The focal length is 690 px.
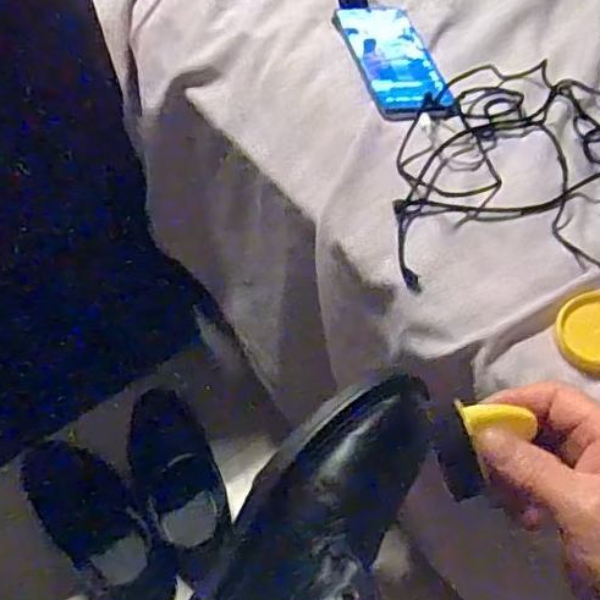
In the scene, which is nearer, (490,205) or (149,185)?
(490,205)

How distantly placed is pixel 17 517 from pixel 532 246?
0.676 metres

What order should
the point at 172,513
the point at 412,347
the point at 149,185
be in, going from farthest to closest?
the point at 172,513, the point at 149,185, the point at 412,347

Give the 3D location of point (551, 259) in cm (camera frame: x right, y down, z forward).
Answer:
(19.0, -3.1, 50.5)

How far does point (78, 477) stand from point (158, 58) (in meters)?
0.504

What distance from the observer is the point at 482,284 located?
1.686 feet

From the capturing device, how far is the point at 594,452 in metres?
0.281

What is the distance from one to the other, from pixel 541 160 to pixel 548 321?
0.149 meters

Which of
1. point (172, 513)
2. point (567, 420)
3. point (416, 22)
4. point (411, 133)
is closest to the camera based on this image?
point (567, 420)

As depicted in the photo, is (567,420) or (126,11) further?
(126,11)

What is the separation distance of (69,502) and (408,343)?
0.537 m

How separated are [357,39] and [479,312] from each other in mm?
305

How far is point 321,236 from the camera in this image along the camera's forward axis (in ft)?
1.893

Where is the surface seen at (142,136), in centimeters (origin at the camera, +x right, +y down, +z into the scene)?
(-15.8, -16.6, 74.0)

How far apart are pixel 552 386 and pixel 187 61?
50.4 centimetres

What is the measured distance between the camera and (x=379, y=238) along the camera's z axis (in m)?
0.547

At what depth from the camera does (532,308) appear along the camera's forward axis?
48.2 cm

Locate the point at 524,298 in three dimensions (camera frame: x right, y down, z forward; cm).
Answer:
(16.6, -0.1, 49.4)

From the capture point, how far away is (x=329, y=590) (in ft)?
0.986

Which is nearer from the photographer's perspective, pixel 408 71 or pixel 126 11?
pixel 408 71

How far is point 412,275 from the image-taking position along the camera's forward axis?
528mm

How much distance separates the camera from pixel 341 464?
1.103 ft

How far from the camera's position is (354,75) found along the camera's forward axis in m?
0.622
